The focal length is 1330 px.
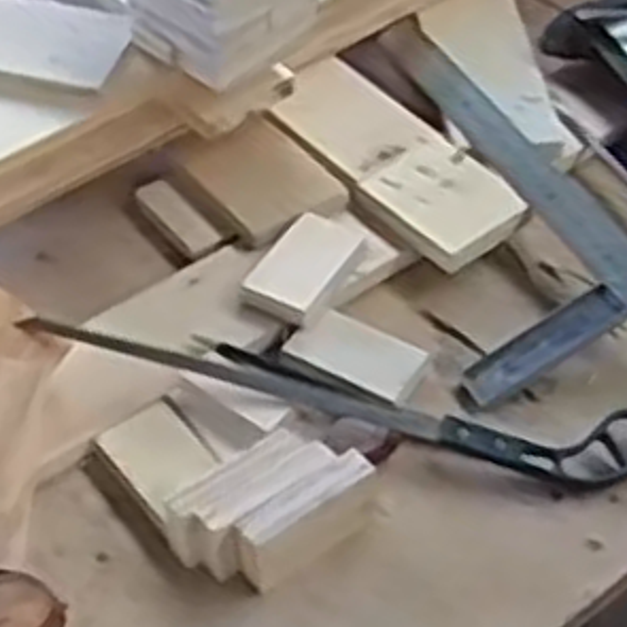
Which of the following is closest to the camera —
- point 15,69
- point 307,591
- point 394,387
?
point 307,591

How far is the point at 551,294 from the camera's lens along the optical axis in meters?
0.793

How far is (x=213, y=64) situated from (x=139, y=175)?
11.0cm

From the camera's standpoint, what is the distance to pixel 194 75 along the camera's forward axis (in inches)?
30.53

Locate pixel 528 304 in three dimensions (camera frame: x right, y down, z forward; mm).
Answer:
(126, -5, 776)

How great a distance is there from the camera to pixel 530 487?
2.222 ft

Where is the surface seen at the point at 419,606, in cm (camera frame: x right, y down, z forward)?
(5.1, 14.2, 64.0)

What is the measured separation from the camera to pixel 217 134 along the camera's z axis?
2.699ft

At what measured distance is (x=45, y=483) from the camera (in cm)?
69.0

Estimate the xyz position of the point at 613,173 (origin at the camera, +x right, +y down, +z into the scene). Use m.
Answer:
(0.188, -0.089, 0.827)

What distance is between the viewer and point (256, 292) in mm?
744

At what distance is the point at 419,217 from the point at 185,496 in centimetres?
23.9

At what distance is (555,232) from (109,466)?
0.283 m

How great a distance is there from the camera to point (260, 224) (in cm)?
79.2

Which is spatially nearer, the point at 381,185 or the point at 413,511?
the point at 413,511

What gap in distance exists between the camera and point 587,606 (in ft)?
2.077

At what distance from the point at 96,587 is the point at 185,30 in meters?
0.307

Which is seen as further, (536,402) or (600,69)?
(600,69)

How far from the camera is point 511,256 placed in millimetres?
792

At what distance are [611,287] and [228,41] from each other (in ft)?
0.826

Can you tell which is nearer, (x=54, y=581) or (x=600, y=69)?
(x=54, y=581)

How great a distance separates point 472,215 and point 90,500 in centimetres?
27.4

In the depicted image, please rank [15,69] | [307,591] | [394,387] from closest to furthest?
[307,591] → [394,387] → [15,69]
